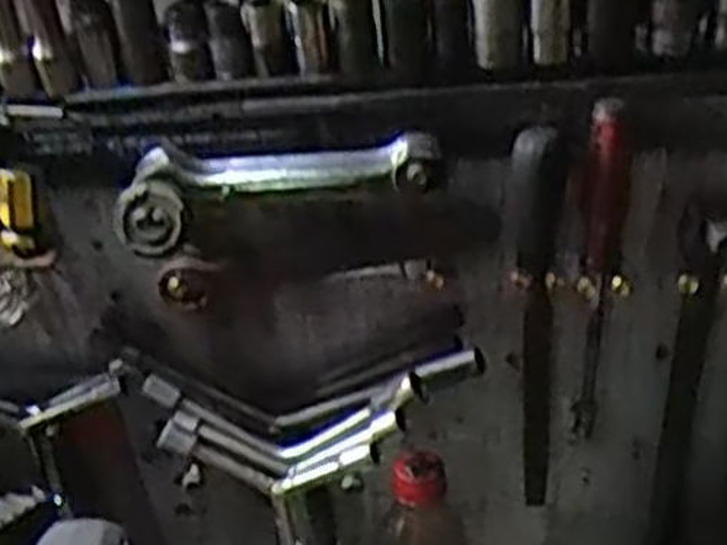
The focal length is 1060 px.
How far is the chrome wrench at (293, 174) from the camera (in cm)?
55.4
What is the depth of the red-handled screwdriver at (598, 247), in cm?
59.1
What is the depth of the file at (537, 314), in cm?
60.5
